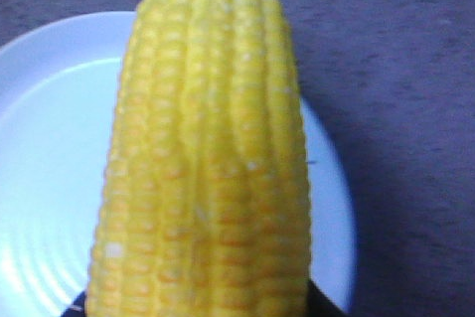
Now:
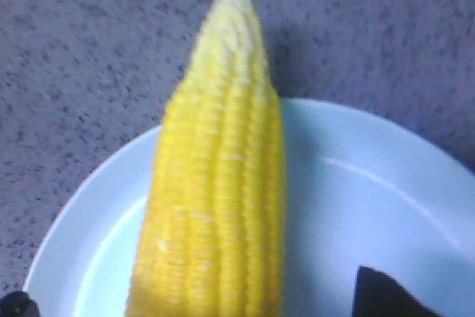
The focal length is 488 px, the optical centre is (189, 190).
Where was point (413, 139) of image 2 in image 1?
hidden
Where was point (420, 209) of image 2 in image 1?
hidden
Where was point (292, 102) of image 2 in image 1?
hidden
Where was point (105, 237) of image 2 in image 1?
[13, 102]
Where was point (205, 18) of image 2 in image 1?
out of view
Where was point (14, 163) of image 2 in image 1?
out of view
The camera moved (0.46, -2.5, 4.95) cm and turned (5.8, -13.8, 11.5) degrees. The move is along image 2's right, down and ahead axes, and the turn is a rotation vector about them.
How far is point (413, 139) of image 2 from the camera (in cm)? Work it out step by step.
Same point in image 1: hidden, so can't triangulate
Depth ≈ 15.3 cm
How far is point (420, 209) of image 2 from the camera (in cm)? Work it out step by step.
Same point in image 1: hidden, so can't triangulate
Depth ≈ 16.1 cm
